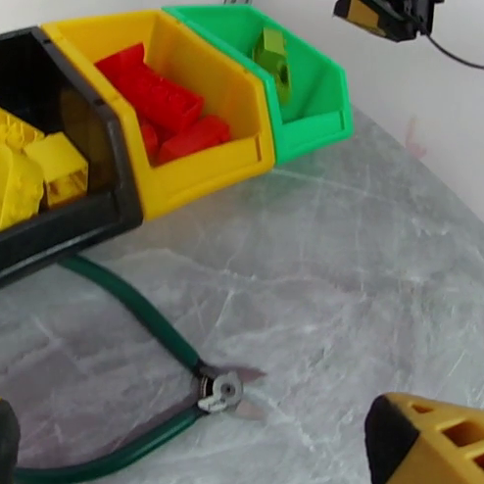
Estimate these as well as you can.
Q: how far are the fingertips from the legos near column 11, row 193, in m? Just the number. 0.176
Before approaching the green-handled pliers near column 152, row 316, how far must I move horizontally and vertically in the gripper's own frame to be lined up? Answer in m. left by 0.026 and down by 0.071
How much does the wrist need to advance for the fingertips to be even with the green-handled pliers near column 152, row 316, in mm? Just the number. 123
